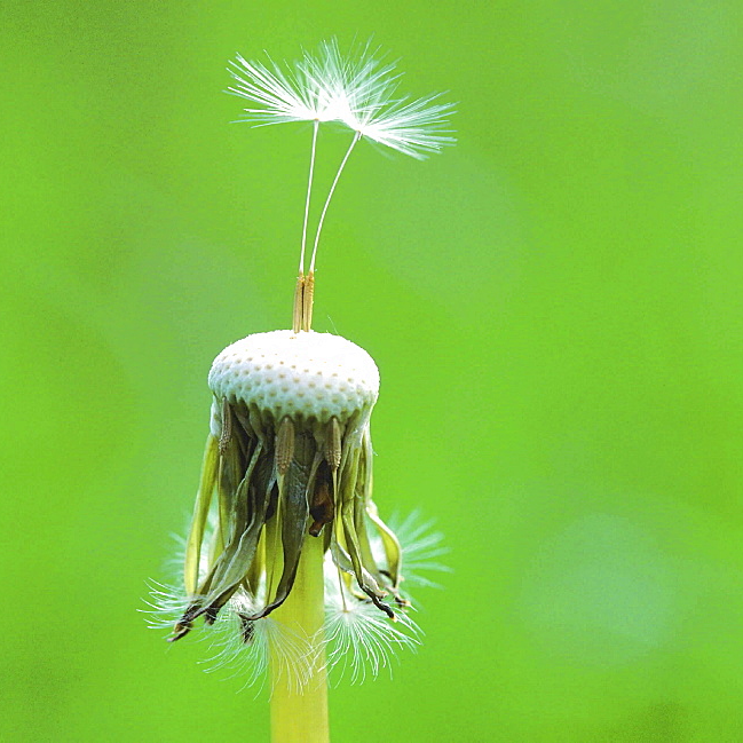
Input: Tell me the distance between the camera and the white seed head dome.
Output: 8.9cm.
Input: The spot at pixel 362,387 is less than 4cm from camera, true?
Output: No.
Input: How far back from the lens is the spot at pixel 222,449?
Output: 9.2cm.
Input: I'd like to know the distance between the spot at pixel 305,479 and the white seed head dome near 297,374.
Output: 0.8cm.
Input: Under 5cm from the camera, the spot at pixel 311,381?
Output: No.
Input: Tell me the distance from the viewpoint to the spot at pixel 305,479.
Output: 9.1cm.
